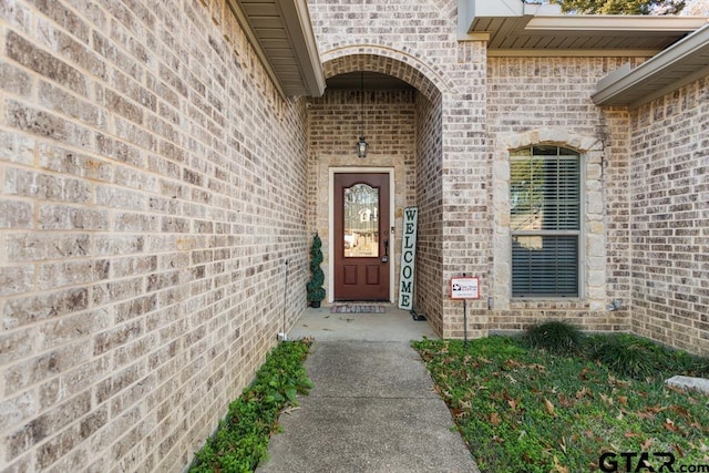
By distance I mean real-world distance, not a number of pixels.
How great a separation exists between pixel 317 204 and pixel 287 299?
2185 mm

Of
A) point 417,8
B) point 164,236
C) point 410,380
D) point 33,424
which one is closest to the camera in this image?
point 33,424

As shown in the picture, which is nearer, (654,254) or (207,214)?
(207,214)

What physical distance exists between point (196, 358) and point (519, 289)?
431cm

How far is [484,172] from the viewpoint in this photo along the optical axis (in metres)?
4.31

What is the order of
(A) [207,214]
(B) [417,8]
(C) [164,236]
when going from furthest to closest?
(B) [417,8], (A) [207,214], (C) [164,236]

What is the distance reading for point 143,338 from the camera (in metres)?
1.53

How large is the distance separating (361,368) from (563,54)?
15.8ft

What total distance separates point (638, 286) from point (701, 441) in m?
2.83

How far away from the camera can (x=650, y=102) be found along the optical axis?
439cm

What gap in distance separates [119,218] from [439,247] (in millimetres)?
3801

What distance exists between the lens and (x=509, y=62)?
4672 mm

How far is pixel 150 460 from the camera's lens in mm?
1557

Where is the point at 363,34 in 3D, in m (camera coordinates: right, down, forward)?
(0.12, -2.58, 4.36)

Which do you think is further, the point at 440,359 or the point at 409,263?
the point at 409,263

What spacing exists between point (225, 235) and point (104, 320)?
3.85ft

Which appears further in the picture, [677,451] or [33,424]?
[677,451]

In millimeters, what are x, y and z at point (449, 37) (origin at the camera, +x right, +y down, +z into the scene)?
(1198, -2523, 4316)

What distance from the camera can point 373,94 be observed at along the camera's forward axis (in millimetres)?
6141

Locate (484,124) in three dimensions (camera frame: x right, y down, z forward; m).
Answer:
(1.64, -1.41, 4.30)

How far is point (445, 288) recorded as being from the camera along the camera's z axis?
4344 mm

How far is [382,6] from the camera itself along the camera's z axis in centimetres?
432

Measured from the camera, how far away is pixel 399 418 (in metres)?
2.56
